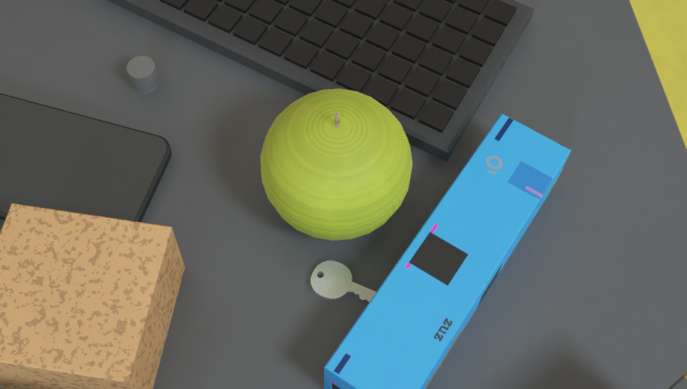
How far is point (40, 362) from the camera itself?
0.41 m

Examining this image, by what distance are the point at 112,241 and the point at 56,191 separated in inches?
3.29

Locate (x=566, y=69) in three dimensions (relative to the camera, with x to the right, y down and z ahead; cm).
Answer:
(14.6, -8.2, 56.9)

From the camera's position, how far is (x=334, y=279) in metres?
0.49

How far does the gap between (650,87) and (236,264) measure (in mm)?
289

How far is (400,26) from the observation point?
0.56 m

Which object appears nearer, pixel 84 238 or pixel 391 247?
pixel 84 238

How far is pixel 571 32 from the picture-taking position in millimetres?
584

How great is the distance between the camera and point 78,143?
52.3 centimetres

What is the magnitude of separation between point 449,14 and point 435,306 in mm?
217

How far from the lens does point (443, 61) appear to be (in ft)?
1.80

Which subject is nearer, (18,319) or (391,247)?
(18,319)

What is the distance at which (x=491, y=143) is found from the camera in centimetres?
49.4

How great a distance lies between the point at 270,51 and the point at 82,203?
0.15 metres

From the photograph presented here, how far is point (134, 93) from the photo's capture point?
552 millimetres

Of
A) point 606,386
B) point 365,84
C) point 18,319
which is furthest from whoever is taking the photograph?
point 365,84

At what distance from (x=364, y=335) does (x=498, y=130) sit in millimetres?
147

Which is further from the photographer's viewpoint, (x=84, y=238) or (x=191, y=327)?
(x=191, y=327)

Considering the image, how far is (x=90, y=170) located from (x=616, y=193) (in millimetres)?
314

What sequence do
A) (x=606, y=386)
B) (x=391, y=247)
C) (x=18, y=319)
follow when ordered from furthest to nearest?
(x=391, y=247) → (x=606, y=386) → (x=18, y=319)

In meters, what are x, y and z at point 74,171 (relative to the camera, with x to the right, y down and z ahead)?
(-0.158, -0.014, 0.514)

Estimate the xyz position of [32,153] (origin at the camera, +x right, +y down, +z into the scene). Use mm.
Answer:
(-186, -24, 519)

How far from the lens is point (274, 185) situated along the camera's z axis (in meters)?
0.46
